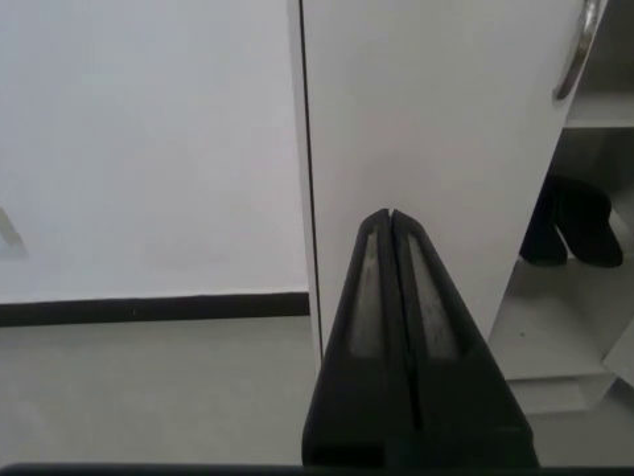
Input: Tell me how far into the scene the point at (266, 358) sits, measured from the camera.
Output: 31.3 in
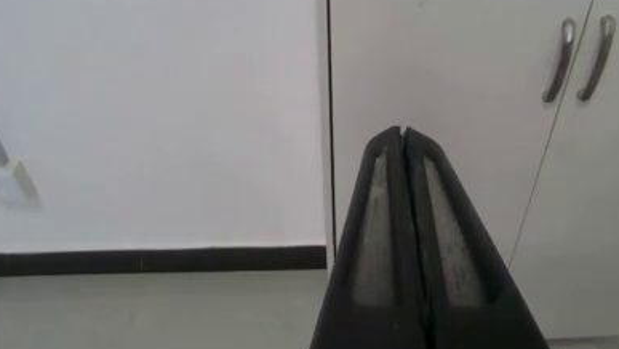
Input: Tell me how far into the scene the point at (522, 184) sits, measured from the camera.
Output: 21.5 in
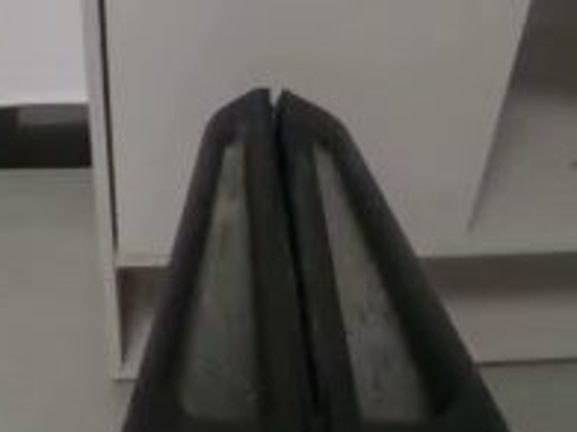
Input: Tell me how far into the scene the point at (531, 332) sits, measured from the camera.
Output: 28.3 in
